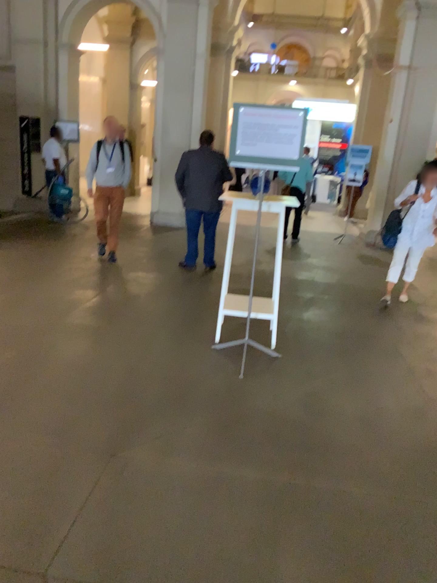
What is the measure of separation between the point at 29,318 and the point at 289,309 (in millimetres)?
2454

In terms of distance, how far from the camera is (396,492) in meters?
2.31

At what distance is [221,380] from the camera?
3279 mm

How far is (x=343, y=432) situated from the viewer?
9.08ft

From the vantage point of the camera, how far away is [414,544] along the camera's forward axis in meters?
2.01

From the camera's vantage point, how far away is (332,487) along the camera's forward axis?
2295mm

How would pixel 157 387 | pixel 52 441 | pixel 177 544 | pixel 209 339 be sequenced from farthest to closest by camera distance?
pixel 209 339 → pixel 157 387 → pixel 52 441 → pixel 177 544

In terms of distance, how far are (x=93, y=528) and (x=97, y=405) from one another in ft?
3.15

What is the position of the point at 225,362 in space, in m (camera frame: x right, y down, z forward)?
(0.04, 0.54, 3.57)

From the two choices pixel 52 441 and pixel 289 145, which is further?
pixel 289 145

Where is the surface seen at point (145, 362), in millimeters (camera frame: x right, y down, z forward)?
(-529, 518, 3453)

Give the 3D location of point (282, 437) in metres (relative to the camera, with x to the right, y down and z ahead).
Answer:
(0.35, 0.82, 2.67)

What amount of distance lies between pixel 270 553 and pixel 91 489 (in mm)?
832

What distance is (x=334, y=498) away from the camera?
2.22 meters

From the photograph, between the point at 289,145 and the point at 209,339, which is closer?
the point at 289,145

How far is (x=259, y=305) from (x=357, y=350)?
893 millimetres

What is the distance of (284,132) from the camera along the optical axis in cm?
319

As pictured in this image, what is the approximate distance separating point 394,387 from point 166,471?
6.10ft

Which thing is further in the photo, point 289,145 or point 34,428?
point 289,145

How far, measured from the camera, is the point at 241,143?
324cm

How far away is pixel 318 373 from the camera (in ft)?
11.5

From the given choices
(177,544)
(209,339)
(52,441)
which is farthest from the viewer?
(209,339)

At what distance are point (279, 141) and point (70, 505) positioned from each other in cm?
245
